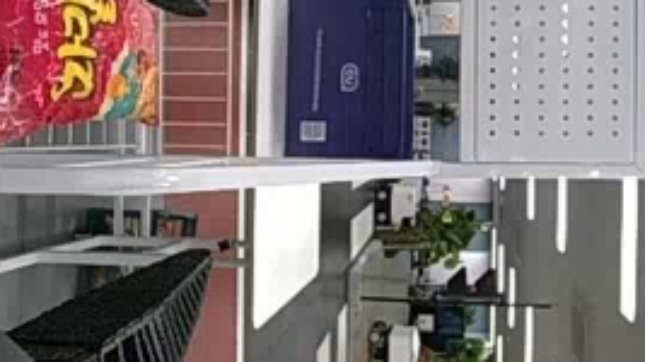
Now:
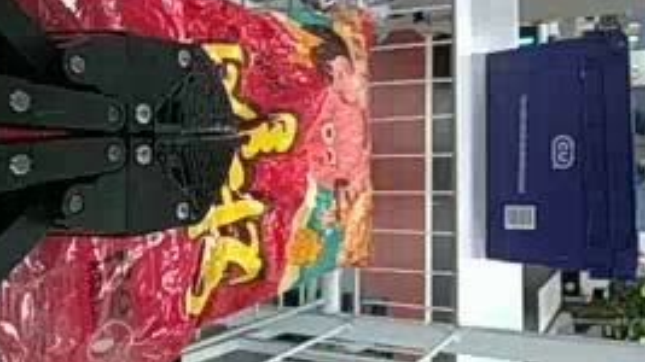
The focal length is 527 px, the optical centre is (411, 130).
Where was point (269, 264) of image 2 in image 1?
[96, 91]
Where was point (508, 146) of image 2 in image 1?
[305, 71]
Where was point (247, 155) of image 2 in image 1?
[93, 21]
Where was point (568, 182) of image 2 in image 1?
[353, 103]
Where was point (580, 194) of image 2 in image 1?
[362, 111]
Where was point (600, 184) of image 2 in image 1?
[377, 104]
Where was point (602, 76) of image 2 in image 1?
[383, 16]
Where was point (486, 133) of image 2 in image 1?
[287, 60]
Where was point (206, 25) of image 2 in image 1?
out of view
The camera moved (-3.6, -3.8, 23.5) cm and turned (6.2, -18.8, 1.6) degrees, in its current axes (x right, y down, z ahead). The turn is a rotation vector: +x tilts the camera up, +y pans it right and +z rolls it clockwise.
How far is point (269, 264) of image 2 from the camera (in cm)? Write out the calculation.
Same point in image 1: (96, 91)
Lens distortion: small
With the camera's turn undone = (96, 91) rotated by (-6.2, 18.8, -1.6) degrees = (299, 155)
Shift in y = 155 - 264 = -109 px
Pixels from centre = 155 - 130 = 25 px
Depth = (focal length * move down - pixels from centre * move ahead) / shift = (527 * (-3.8) - 25 * 23.5) / (-109) = (-2002.6 - 587.5) / (-109) = -2590.1 / (-109) = 23.8 cm
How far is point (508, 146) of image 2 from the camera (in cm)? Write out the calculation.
Same point in image 1: (305, 71)
Lens distortion: small
With the camera's turn undone = (305, 71) rotated by (-6.2, 18.8, -1.6) degrees = (479, 130)
Shift in x = 479 - 508 = -29 px
Pixels from centre = 479 - 411 = 68 px
Depth = (focal length * move right - pixels from centre * move ahead) / shift = (527 * (-3.6) - 68 * 23.5) / (-29) = (-1897.2 - 1598) / (-29) = -3495.2 / (-29) = 120.5 cm
